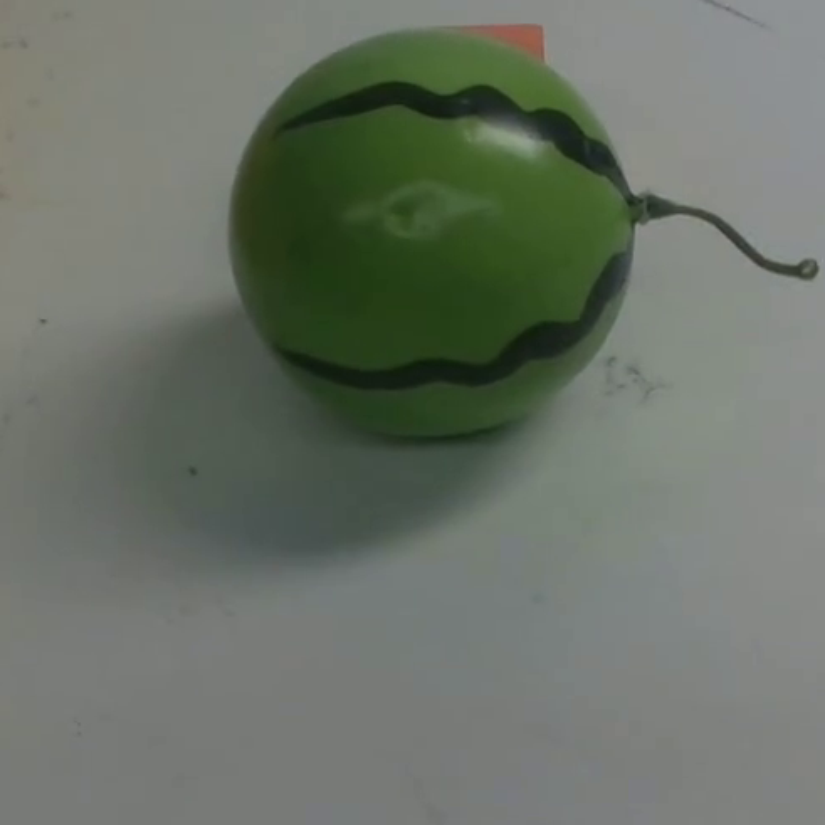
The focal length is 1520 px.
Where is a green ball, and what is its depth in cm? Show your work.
Pixel: (429, 234)
Edges: (406, 30), (575, 377)
Size in the image = √((575 - 406)² + (377 - 30)²) = 386 px
True size ≈ 7.0 cm
Distance from the camera = focal length × true size / size in the image = 1520 × 7.0 / 386 = 27.6 cm
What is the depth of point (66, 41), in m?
0.43
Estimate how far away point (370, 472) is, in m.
0.30
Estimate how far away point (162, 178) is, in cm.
38.0
